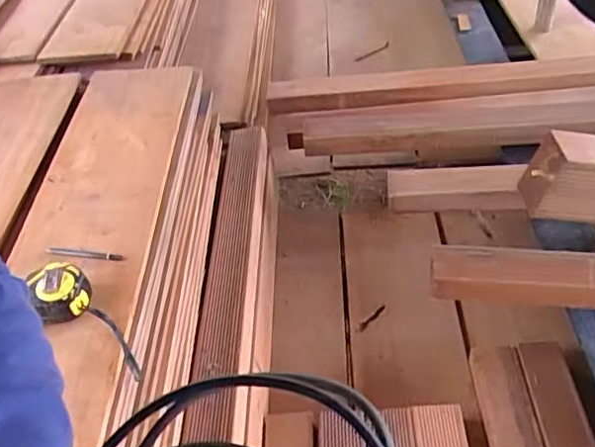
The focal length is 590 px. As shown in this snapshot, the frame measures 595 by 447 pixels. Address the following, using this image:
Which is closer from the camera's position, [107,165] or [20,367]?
[20,367]

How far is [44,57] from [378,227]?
91.7 centimetres

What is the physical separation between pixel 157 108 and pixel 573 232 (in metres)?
0.748

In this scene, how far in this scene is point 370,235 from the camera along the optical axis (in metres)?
1.223

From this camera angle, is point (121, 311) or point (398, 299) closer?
point (121, 311)

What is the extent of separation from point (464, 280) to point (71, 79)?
89.4 cm

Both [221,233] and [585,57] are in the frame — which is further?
[585,57]

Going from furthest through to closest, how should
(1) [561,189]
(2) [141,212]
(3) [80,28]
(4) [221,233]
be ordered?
(3) [80,28] > (4) [221,233] > (2) [141,212] > (1) [561,189]

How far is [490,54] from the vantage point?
161.5 cm

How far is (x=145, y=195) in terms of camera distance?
0.879 m

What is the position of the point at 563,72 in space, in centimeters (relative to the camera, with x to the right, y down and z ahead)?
(56.2, -31.8, 125.4)

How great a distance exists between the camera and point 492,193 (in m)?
0.982

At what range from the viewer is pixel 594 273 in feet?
2.663

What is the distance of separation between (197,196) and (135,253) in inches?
10.47

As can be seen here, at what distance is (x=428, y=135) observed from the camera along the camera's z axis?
3.697ft

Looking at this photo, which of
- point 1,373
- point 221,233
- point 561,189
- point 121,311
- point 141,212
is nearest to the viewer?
point 1,373

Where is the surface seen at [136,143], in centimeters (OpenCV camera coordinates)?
(-26.5, -13.1, 98.0)

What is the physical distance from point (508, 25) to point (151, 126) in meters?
1.112

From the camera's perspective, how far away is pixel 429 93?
1.294 meters

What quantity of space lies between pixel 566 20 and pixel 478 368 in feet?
3.069

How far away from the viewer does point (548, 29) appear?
59.07 inches

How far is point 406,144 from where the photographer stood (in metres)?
1.147

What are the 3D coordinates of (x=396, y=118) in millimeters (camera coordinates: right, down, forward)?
(195, -206, 1166)
